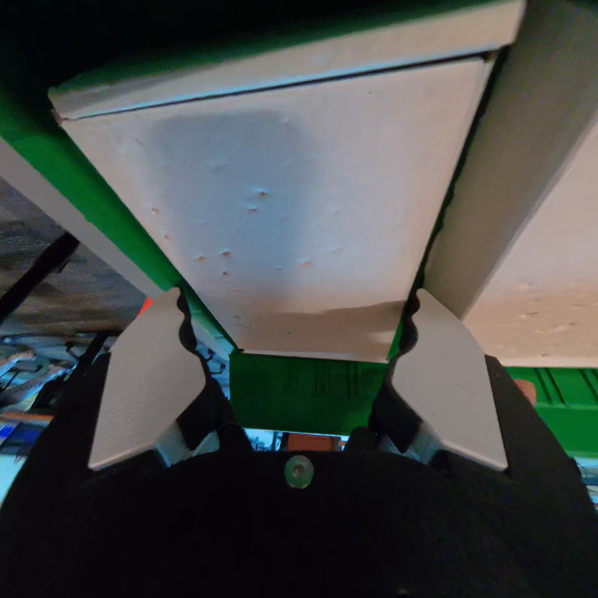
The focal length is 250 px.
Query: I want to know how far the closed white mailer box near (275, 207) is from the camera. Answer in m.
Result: around 0.081 meters
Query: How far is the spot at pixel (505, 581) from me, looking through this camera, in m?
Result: around 0.038 meters
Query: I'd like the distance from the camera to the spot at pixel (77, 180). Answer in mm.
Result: around 90 millimeters
